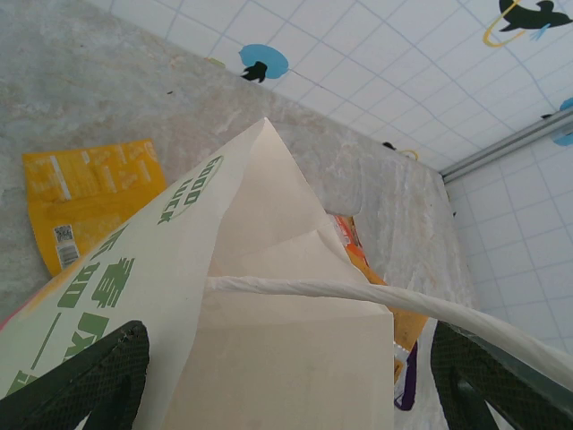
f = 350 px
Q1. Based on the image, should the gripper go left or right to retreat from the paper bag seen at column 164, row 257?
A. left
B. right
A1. B.

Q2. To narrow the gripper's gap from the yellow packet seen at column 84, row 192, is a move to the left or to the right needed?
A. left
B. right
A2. A.

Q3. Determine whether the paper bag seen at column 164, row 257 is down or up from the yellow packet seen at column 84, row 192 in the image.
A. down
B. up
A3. A.

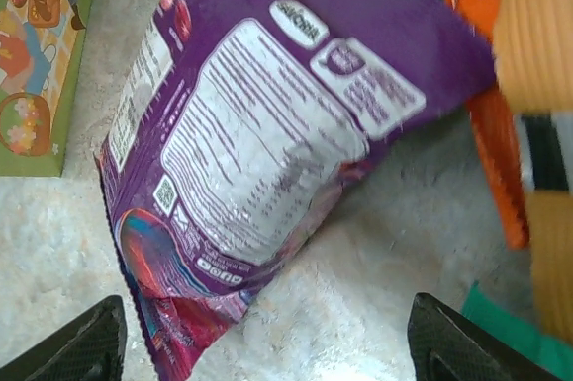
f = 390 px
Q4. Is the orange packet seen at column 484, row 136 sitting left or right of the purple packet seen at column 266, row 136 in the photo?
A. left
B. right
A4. B.

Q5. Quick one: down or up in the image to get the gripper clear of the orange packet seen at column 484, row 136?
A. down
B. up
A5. A.

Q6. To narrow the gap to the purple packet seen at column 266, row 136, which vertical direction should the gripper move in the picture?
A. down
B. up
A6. B.

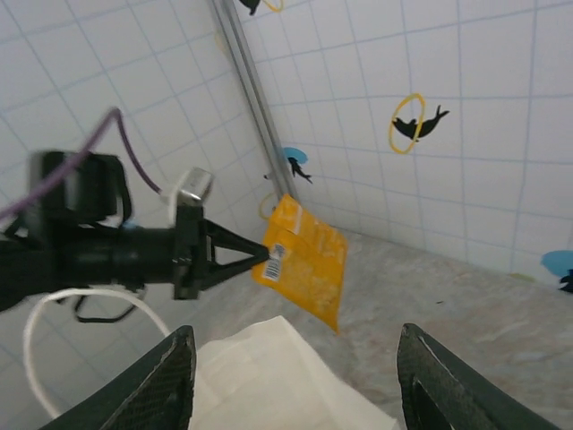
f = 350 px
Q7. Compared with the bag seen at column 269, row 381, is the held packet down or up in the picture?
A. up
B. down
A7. A.

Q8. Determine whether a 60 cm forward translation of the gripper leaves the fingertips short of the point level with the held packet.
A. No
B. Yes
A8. A.

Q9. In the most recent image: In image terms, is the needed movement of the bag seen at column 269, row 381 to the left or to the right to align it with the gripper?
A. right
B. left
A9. A.

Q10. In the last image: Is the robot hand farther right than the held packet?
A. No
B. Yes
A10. A.

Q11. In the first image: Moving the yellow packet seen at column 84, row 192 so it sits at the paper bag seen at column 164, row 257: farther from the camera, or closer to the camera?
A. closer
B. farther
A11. A.

